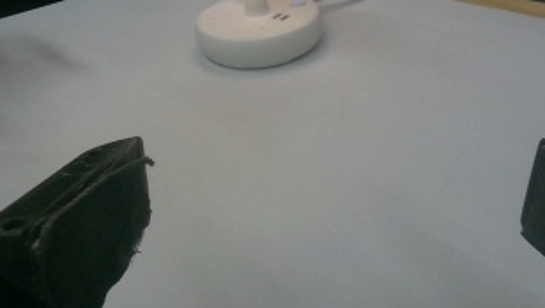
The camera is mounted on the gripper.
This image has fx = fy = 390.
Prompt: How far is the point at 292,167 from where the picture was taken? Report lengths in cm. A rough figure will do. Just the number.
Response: 23

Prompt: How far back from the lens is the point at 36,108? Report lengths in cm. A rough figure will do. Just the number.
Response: 32

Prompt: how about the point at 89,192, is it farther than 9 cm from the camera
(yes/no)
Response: no

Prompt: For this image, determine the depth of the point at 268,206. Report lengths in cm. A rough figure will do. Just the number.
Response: 21

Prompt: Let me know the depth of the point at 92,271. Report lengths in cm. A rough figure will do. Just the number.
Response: 7

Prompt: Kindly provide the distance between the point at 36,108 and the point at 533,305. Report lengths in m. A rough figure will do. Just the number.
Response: 0.35

